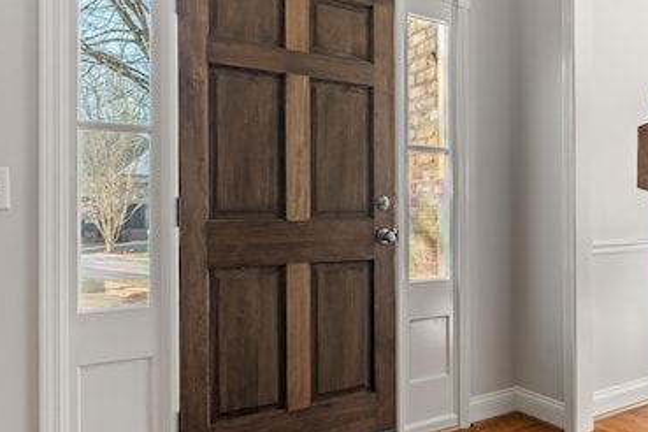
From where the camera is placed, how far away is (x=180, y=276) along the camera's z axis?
233cm

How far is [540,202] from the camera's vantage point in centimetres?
290

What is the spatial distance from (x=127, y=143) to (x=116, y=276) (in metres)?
0.46

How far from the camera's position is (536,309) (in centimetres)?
294

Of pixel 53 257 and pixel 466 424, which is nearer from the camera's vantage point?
pixel 53 257

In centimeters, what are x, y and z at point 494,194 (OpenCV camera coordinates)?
(83, -11, 299)

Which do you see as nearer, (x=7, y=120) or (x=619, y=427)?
(x=7, y=120)

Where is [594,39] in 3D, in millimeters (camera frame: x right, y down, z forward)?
(1362, -892, 3011)

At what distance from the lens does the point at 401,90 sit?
9.07 feet

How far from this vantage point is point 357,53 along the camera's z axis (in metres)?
2.68

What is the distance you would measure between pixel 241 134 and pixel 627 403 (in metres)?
2.34

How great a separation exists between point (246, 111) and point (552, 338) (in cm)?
172

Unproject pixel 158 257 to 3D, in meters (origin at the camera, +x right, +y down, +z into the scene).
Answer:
(-0.56, 0.14, 2.31)

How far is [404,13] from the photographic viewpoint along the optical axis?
276 cm

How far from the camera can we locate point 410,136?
281 cm

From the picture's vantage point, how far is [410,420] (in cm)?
280

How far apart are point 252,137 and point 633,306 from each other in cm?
213

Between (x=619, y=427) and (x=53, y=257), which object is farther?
(x=619, y=427)

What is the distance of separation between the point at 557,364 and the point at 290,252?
4.46 ft

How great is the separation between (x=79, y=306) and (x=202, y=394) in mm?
528

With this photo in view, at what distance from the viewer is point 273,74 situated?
2.50 metres
